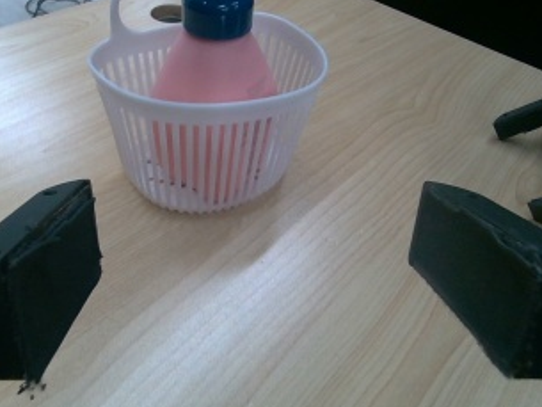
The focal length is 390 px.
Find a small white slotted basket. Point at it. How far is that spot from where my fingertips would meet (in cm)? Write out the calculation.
Where the fingertips would meet: at (265, 213), depth ≈ 11.2 cm
Small white slotted basket: at (207, 153), depth ≈ 22.1 cm
Ahead = object depth − fingertip depth = 22.1 − 11.2 = 10.9 cm
Right of the fingertips ≈ -2.4 cm
Down from the fingertips ≈ -3.2 cm
Total distance = √(ahead² + right² + down²) = √(10.9² + (-2.4)² + (-3.2)²) = 11.6 cm
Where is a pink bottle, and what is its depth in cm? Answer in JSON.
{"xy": [215, 70], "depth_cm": 20.6}
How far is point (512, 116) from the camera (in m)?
0.330
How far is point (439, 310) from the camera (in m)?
0.236
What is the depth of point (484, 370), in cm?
21.5
